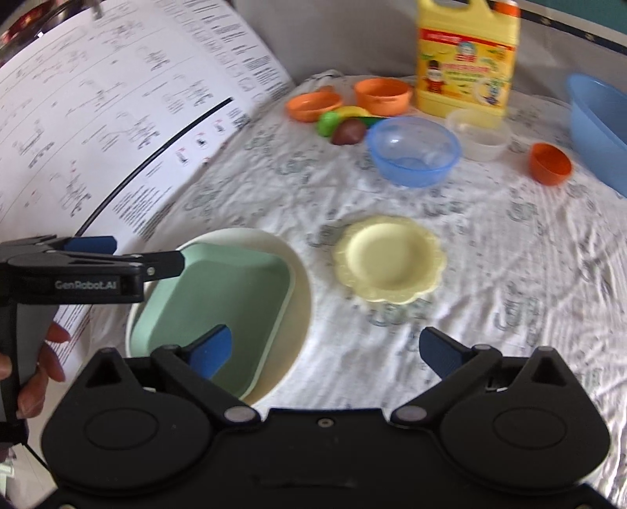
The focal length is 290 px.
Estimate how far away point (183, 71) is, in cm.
42.0
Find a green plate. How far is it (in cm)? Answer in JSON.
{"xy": [220, 298], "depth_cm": 25.4}
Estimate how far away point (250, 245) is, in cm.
27.6
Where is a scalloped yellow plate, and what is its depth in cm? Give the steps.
Location: (386, 260)
Edges: (331, 256), (446, 263)
Size in pixels = √((446 - 331)² + (263 - 256)²) = 115 px
Real size ≈ 10.3 cm
Depth = focal length × real size / size in pixels = 290 × 10.3 / 115 = 26.0 cm
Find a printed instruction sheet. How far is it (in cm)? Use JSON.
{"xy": [98, 118], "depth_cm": 32.3}
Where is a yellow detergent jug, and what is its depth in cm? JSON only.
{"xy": [466, 63], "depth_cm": 30.6}
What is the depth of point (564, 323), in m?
0.193
